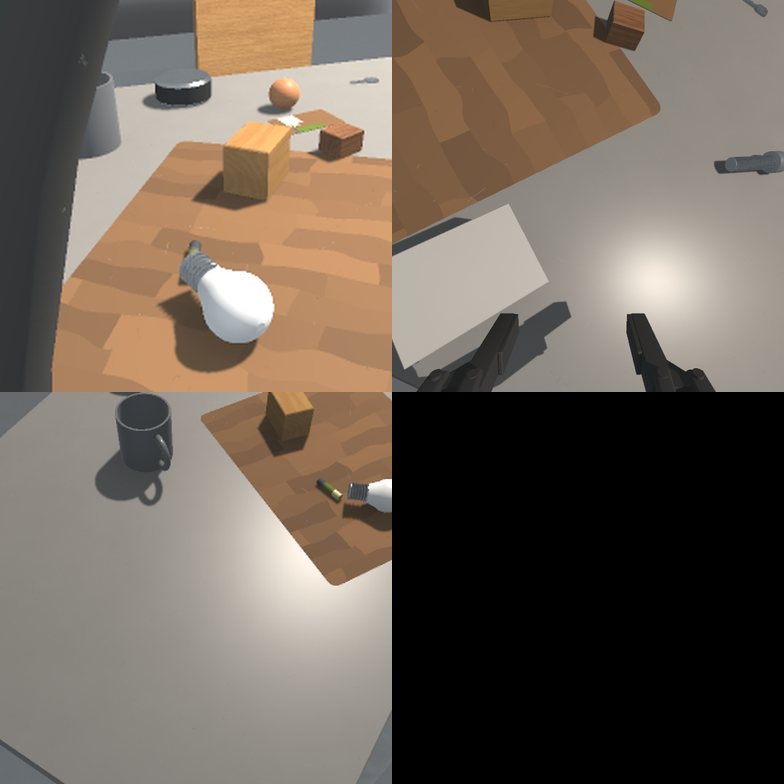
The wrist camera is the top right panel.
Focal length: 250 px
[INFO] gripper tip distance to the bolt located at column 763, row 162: 26.2 cm.
